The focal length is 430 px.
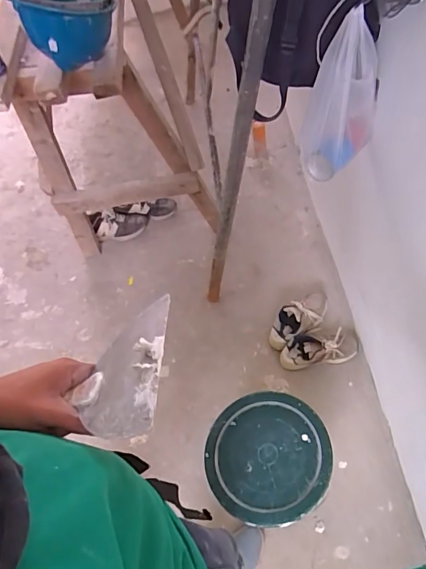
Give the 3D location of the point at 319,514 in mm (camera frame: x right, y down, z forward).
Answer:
(311, 676, 1189)

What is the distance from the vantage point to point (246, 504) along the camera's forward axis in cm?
95.7

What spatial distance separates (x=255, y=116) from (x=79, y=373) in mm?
823

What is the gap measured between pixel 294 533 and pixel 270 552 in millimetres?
85

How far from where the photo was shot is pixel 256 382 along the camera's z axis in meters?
1.459

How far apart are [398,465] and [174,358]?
834mm

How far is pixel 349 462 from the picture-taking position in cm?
123.7

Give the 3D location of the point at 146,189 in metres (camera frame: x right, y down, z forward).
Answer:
(-0.221, -0.323, 1.539)

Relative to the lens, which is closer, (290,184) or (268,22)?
(268,22)

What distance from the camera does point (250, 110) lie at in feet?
3.262

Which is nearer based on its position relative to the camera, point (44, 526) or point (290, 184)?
point (44, 526)

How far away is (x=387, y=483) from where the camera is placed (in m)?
1.174

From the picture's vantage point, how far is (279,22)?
0.852 meters

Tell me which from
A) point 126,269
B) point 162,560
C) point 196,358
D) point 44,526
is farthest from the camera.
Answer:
point 126,269

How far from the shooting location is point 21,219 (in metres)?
2.120

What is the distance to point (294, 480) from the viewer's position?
961 millimetres

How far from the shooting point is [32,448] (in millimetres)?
362

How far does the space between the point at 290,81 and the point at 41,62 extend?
0.657m

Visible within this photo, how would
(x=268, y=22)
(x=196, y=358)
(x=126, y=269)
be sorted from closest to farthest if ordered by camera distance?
(x=268, y=22) → (x=196, y=358) → (x=126, y=269)

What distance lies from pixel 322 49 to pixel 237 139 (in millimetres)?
300

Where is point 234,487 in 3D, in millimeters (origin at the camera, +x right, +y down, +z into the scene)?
(52, 477, 976)

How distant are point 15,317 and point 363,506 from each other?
4.751ft

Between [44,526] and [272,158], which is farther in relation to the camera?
[272,158]
